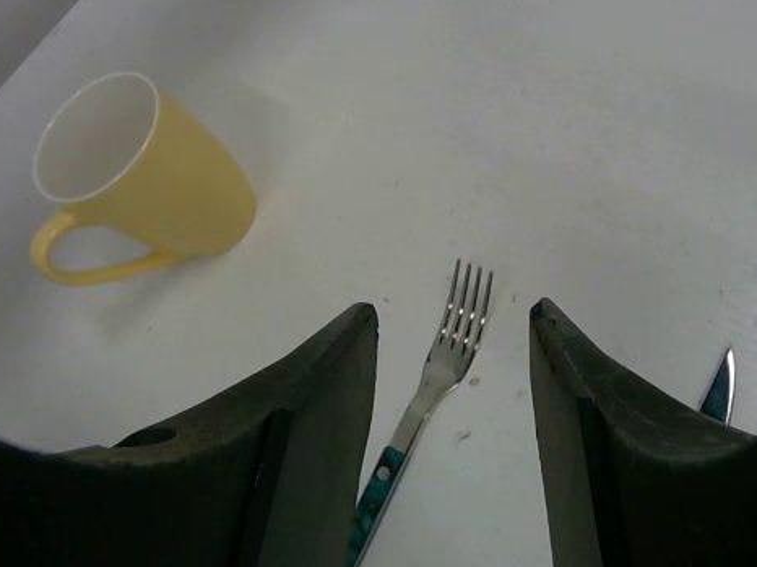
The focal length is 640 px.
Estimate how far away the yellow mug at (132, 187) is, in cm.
36.8
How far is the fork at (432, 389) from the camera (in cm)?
31.1
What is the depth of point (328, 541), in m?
0.096
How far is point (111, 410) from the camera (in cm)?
38.6
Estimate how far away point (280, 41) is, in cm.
47.1
